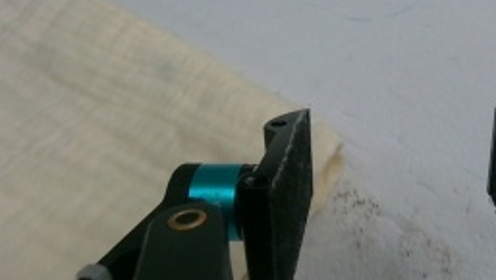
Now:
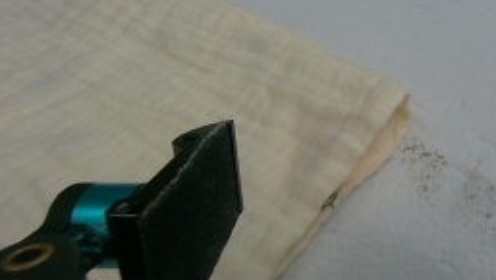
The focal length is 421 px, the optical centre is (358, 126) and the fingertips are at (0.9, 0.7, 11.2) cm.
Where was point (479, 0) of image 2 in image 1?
[418, 16]
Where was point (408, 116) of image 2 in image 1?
[340, 161]
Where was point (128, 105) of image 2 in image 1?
out of view
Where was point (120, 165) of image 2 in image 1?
out of view
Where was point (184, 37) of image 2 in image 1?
[72, 56]
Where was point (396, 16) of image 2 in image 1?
[329, 32]
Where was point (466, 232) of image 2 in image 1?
out of view
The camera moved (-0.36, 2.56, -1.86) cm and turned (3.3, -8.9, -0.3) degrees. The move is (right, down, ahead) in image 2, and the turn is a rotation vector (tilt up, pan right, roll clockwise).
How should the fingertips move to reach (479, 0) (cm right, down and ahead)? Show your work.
In image 1: (418, 16)
Lens distortion: small
Without the rotation = (418, 16) rotated by (-3.3, 8.9, 0.3) degrees = (486, 39)
Shift in y = 39 - 0 = 39 px
Pixels from centre = 39 - 126 = -87 px
Depth = (focal length · move down - pixels from centre · move ahead) / shift = (421 · 2.56 - (-87) · (-1.86)) / 39 = (1077.76 - 161.82) / 39 = 915.94 / 39 = 23.5 cm
Right of the camera = (x - centre x) · depth / focal length = (479 - 358) · 23.5 / 421 = 6.8 cm
Down from the camera = (y - centre y) · depth / focal length = (0 - 126) · 23.5 / 421 = -7.0 cm
Offset = (right, down, depth) - fingertips = (6.8, -7.0, 23.5) - (0.9, 0.7, 11.2) = (5.9, -7.7, 12.3) cm
If I closed now, would that point be between the fingertips? no
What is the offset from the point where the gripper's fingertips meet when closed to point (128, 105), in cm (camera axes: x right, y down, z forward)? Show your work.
In image 1: out of view, so can't triangulate
Depth by eye ≈ 19.0 cm
Right of the camera = (x - centre x) · depth / focal length = (128 - 358) · 19.0 / 421 = -10.4 cm
Down from the camera = (y - centre y) · depth / focal length = (105 - 126) · 19.0 / 421 = -0.9 cm
Offset = (right, down, depth) - fingertips = (-10.4, -0.9, 19.0) - (0.9, 0.7, 11.2) = (-11.3, -1.6, 7.8) cm
If I closed now, would that point be between the fingertips? no
